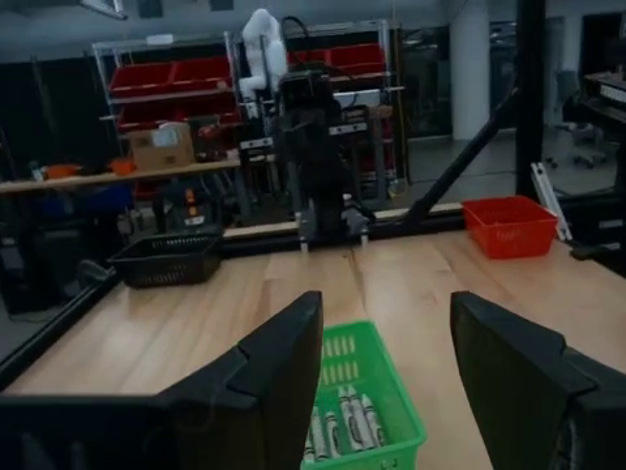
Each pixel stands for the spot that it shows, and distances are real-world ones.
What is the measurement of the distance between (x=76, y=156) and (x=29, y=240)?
1580 mm

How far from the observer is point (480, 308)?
0.288 ft

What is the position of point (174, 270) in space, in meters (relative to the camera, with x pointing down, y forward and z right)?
(0.054, 0.662, -0.207)

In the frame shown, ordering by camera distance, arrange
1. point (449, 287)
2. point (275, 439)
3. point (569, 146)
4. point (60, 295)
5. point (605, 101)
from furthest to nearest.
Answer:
point (569, 146) → point (60, 295) → point (605, 101) → point (449, 287) → point (275, 439)

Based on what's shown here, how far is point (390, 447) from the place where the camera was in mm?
243

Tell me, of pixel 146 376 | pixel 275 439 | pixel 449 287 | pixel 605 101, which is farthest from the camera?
pixel 605 101

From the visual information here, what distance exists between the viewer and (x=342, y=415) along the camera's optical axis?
0.346 meters

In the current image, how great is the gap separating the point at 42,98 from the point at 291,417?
180.72 inches

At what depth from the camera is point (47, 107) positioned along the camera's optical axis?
3881 mm

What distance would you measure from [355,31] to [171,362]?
4020mm

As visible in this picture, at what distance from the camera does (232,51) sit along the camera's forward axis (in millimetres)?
3801

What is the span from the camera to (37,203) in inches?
116.28

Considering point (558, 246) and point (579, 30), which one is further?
point (579, 30)

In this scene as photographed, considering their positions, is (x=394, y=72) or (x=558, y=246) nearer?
(x=558, y=246)

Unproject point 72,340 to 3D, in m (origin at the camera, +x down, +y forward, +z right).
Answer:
(0.131, 0.554, -0.297)

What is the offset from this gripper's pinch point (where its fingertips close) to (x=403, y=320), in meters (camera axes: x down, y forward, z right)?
(0.080, 0.376, 0.085)

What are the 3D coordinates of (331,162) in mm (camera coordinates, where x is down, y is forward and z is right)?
(-117, 688, 33)

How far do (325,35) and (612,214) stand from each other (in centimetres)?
365.0

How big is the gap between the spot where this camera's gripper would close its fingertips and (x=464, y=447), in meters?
0.250

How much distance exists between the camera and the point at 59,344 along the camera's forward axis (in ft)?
1.798

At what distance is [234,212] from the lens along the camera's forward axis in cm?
306.8

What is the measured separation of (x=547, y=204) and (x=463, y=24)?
4.621 m

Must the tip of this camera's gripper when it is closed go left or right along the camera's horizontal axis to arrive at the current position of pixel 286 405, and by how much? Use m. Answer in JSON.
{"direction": "left", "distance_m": 0.026}

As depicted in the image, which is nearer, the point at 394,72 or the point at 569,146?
the point at 394,72

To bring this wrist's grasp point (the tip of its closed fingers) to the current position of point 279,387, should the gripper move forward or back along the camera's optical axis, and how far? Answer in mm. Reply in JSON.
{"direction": "back", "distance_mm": 43}

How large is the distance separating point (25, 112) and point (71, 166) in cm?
155.5

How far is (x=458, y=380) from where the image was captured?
1.210ft
